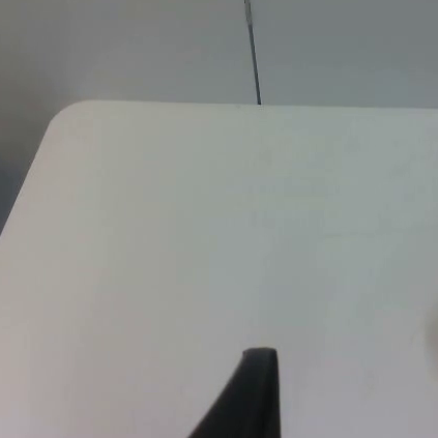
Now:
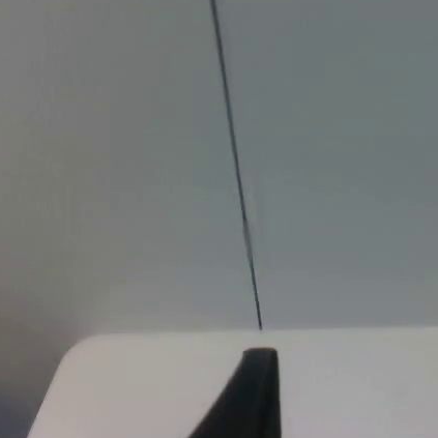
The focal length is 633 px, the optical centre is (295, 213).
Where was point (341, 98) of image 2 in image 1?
out of view
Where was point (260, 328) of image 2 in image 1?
[258, 103]
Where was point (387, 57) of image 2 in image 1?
out of view
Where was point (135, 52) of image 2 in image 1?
out of view
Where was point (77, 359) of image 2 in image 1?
[65, 125]
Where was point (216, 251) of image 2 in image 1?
[213, 10]
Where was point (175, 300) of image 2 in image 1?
[168, 67]
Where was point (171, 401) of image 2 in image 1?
[166, 170]
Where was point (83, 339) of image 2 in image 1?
[71, 104]
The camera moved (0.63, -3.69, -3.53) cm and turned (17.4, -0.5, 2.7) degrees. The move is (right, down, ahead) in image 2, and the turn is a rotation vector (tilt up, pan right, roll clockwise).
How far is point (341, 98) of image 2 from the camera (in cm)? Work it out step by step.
Match in image 1: out of view, so can't triangulate
Depth: about 53.5 cm
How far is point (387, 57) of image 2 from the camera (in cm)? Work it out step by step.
Match in image 1: out of view, so can't triangulate
Depth: about 51.0 cm
